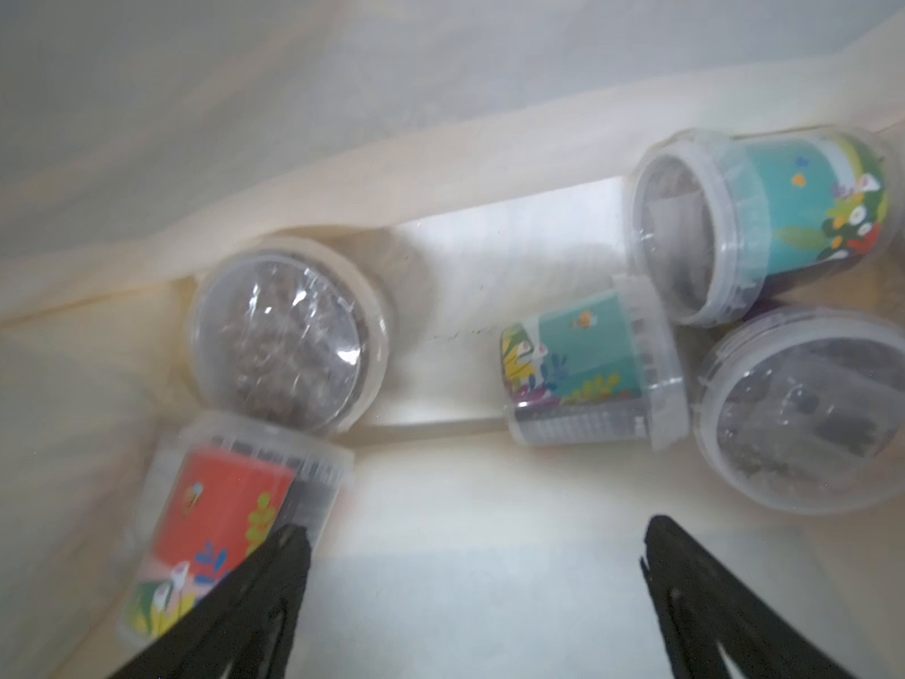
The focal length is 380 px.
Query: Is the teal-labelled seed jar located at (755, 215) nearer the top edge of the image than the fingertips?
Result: Yes.
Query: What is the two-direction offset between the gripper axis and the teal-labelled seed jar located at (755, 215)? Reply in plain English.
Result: 3.9in to the right and 2.4in up in the gripper frame.
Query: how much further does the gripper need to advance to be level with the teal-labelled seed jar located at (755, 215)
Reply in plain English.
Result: Estimated 3.1in.
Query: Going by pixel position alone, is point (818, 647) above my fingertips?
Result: No.
